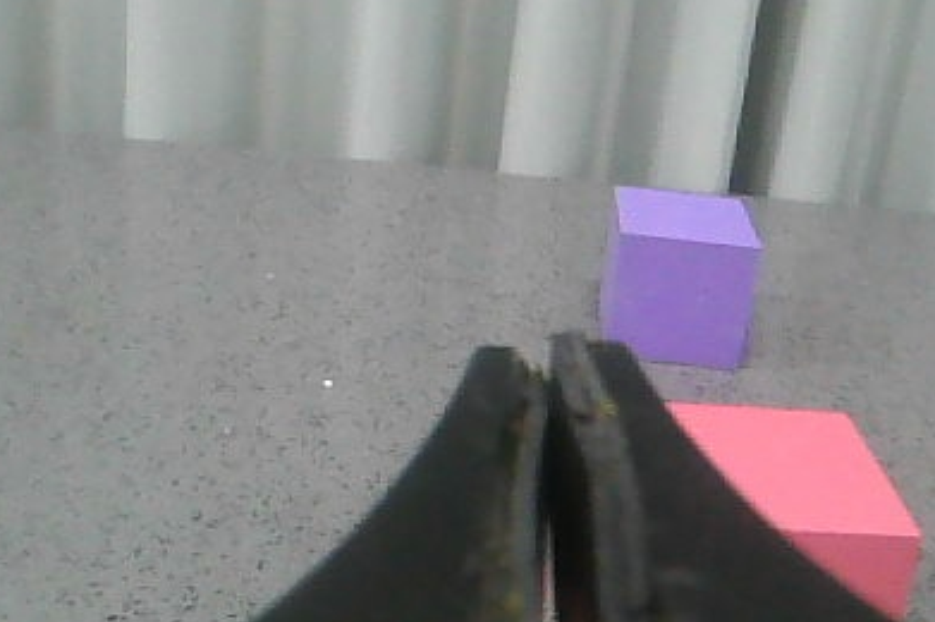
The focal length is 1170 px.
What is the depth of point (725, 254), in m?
0.496
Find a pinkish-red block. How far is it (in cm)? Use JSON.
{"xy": [807, 482], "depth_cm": 32.6}
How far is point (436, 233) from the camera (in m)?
0.628
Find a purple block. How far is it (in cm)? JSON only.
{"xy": [685, 271], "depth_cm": 49.9}
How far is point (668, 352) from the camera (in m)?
0.512
